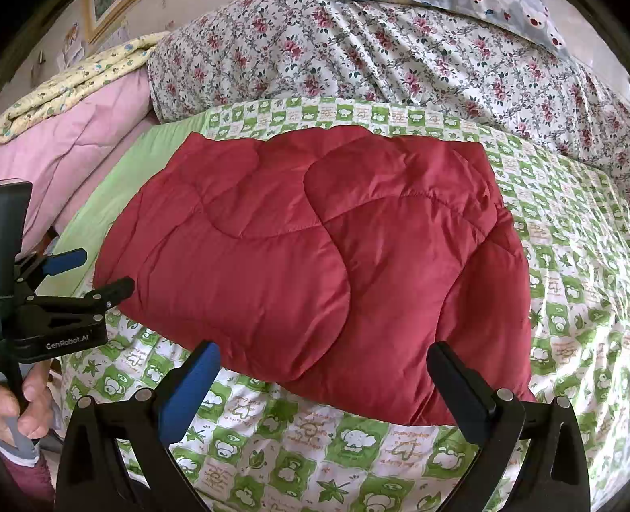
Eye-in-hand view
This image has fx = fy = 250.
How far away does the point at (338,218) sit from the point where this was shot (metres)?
0.191 m
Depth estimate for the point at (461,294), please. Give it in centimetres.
15.3 cm
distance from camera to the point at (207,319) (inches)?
6.4 in
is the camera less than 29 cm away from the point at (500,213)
yes
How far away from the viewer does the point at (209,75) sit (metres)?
0.496 m
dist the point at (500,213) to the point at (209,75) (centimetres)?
71.9 cm
